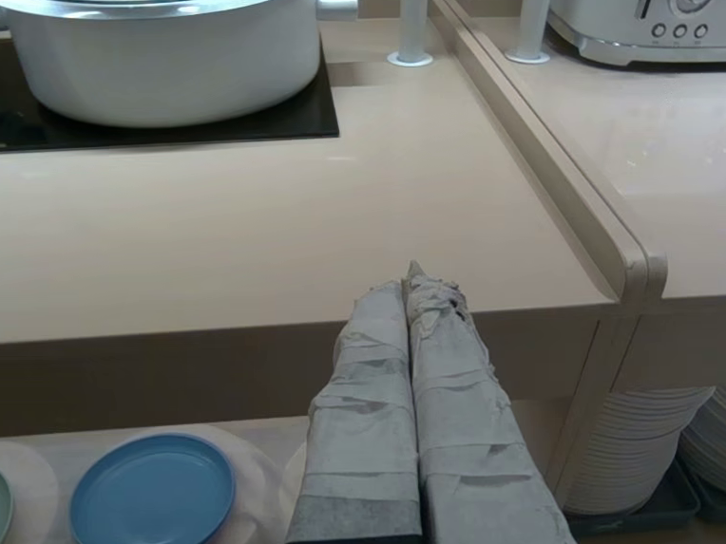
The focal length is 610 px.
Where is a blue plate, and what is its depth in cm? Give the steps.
Location: (151, 501)
Edges: (71, 500), (233, 500)
Apparent span = 233 − 71 = 162 px
Physical span ≈ 19.1 cm
Depth = focal length × physical span ÷ apparent span = 610 × 19.1 ÷ 162 = 71.9 cm
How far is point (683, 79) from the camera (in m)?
0.69
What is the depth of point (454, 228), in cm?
45.5
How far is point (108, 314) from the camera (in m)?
0.38
